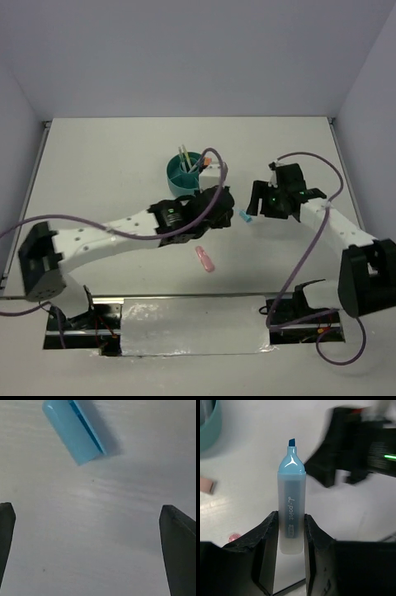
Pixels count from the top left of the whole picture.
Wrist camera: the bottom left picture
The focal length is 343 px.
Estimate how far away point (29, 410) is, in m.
0.204
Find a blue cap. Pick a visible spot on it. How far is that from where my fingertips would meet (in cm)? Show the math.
Where the fingertips would meet: at (84, 513), depth ≈ 14.9 cm
Blue cap: at (76, 428), depth ≈ 17.9 cm
Forward = object depth - fingertip depth = 17.9 - 14.9 = 3.0 cm
Right of the fingertips ≈ -0.6 cm
Down from the fingertips ≈ -4.0 cm
Distance = √(forward² + right² + down²) = √(3.0² + (-0.6)² + (-4.0)²) = 5.0 cm
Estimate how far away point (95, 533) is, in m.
0.219
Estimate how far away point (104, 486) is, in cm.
20.6
